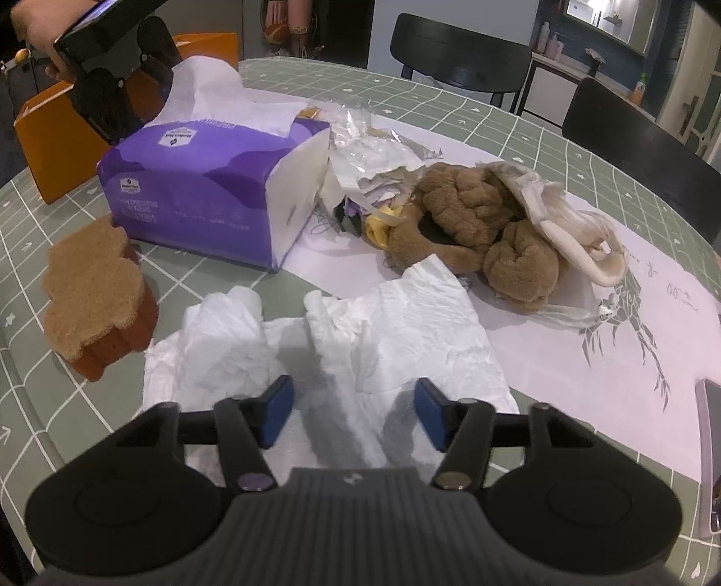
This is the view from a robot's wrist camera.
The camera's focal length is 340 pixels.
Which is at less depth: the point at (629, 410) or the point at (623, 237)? The point at (629, 410)
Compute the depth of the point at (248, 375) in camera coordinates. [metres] ~0.129 m
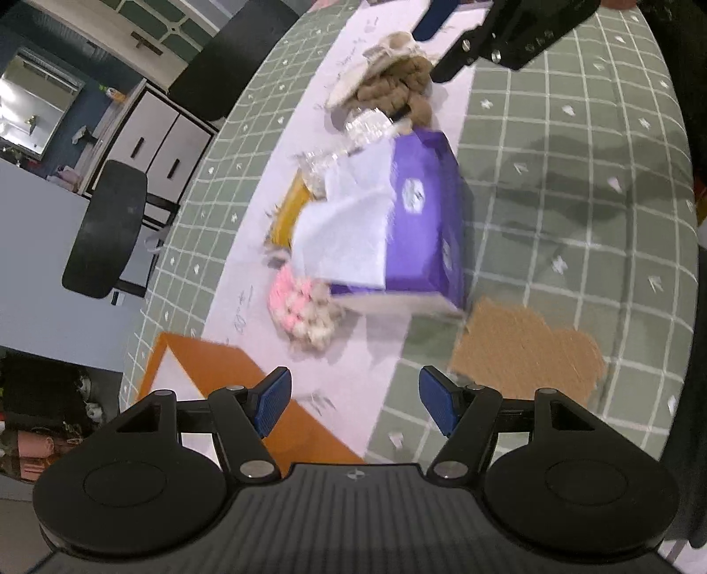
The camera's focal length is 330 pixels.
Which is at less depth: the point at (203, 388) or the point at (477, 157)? The point at (203, 388)
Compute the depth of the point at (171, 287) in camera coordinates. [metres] ~0.511 m
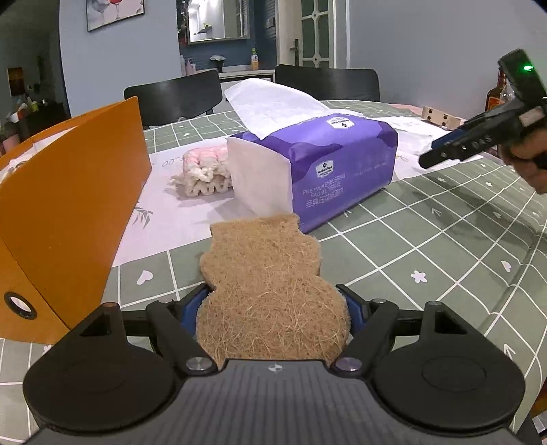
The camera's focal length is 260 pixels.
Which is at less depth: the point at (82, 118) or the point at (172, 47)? The point at (82, 118)
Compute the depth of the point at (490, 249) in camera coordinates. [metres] ~0.182 m
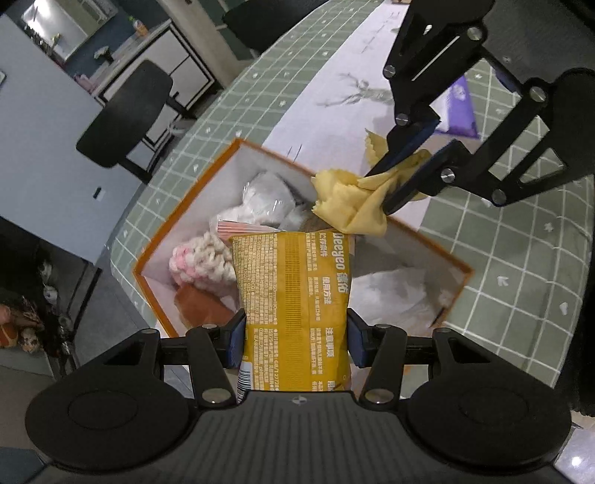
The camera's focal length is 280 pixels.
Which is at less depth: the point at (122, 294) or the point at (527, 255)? The point at (527, 255)
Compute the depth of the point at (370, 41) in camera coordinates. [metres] ~0.488 m
